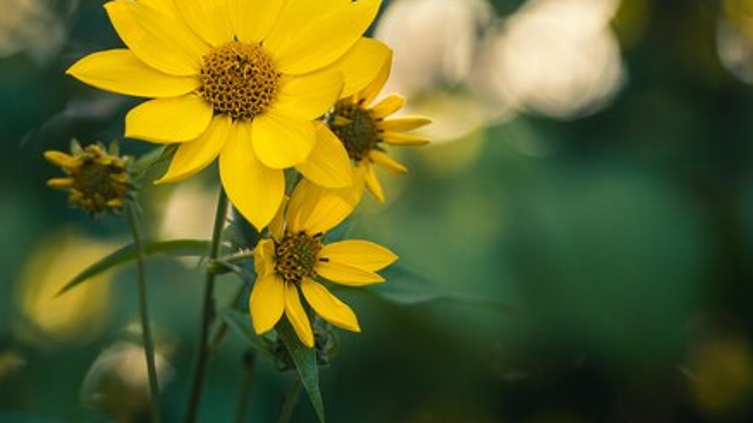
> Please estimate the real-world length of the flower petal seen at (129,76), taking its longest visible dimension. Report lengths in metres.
0.026 metres
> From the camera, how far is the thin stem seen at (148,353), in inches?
12.5 inches
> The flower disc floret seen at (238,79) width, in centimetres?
1.7 centimetres
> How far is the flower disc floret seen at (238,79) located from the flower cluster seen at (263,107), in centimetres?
0.8 centimetres
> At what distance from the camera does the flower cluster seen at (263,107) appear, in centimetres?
31.4 centimetres
